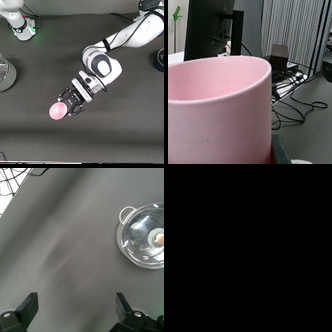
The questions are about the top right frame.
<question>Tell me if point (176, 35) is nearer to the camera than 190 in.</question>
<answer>yep</answer>
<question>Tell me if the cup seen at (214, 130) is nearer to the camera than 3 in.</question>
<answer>nope</answer>
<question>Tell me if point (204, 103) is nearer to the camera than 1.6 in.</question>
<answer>nope</answer>
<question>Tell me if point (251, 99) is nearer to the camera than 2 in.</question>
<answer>nope</answer>
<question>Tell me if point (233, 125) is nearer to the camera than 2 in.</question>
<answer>nope</answer>
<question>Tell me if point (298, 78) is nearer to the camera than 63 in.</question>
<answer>yep</answer>
